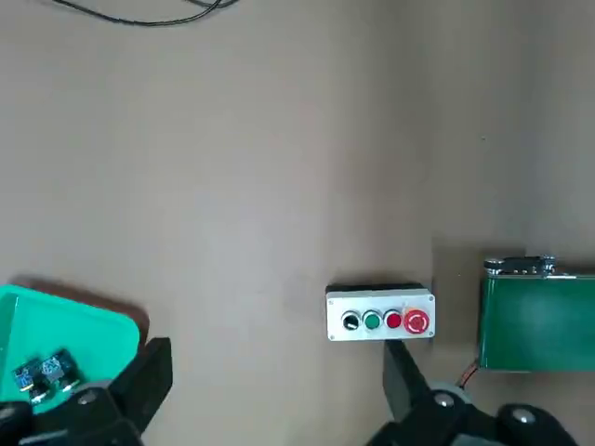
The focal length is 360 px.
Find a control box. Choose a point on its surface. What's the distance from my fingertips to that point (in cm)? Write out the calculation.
Where the fingertips would meet: pixel (279, 345), depth ≈ 15.6 cm
Control box: pixel (395, 311), depth ≈ 55.9 cm
Ahead = object depth - fingertip depth = 55.9 - 15.6 = 40.3 cm
Right of the fingertips ≈ 15.8 cm
Down from the fingertips ≈ 7.9 cm
Straight-line distance = sqrt(ahead^2 + right^2 + down^2) = sqrt(40.3^2 + 15.8^2 + 7.9^2) = 44.0 cm
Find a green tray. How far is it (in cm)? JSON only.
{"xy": [40, 324], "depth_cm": 66.0}
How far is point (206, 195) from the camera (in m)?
0.620
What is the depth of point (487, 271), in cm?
56.4
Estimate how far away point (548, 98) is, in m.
0.580
